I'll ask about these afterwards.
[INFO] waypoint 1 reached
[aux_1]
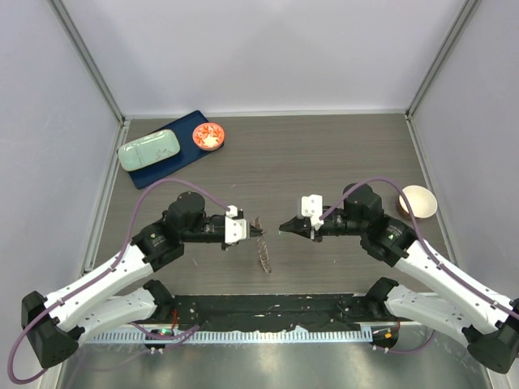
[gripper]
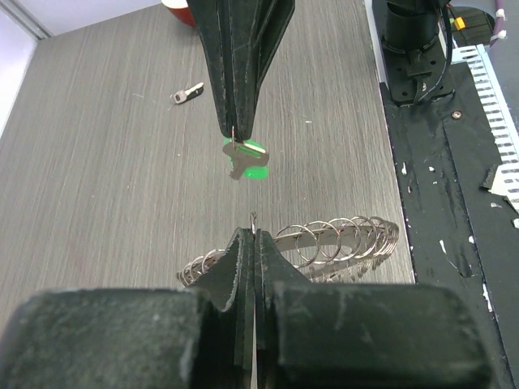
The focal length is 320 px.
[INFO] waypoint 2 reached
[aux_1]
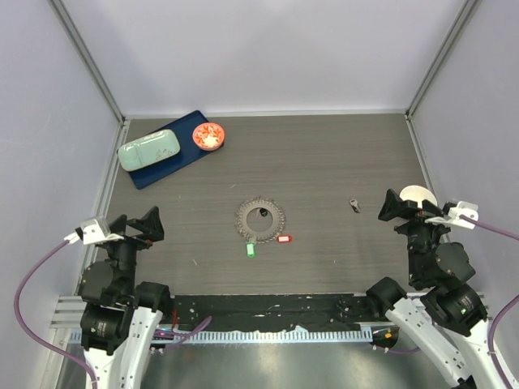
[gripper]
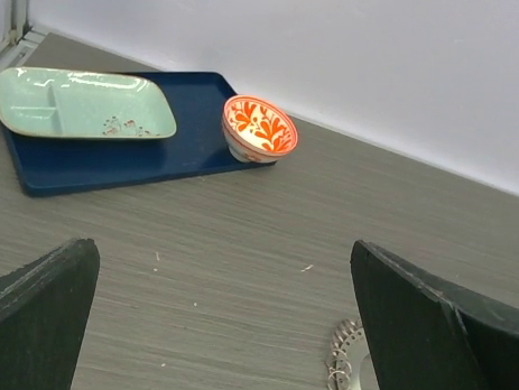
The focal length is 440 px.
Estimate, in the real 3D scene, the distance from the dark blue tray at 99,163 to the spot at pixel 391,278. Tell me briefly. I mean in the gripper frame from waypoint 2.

46.4 cm

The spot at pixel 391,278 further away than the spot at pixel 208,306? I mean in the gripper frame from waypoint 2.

nope

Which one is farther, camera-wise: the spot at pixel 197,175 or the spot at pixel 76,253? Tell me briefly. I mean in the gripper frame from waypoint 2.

the spot at pixel 197,175

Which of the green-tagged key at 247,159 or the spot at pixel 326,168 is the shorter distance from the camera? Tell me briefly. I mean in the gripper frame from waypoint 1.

The green-tagged key at 247,159, I think.

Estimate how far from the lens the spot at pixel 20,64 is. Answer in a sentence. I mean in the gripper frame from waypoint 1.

It's roughly 71.0 cm from the lens.

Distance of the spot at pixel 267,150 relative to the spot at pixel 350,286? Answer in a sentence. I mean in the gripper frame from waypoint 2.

I get 20.4 cm.

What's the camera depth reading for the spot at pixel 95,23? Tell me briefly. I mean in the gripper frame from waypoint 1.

Roughly 68.1 cm from the viewpoint.

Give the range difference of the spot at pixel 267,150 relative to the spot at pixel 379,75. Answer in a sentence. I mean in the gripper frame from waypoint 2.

Depth difference is -16.6 cm.

